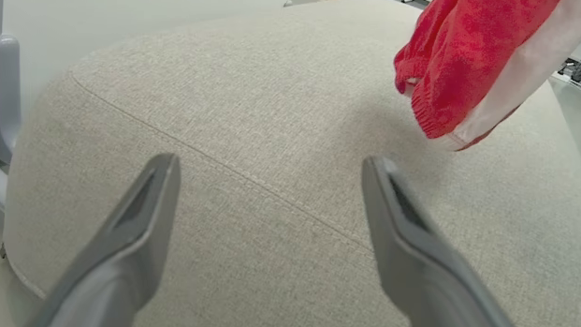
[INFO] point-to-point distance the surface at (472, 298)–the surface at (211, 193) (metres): 0.287
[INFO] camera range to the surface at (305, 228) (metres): 0.332
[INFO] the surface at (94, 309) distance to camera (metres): 0.071
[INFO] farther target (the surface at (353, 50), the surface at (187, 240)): surface at (353, 50)
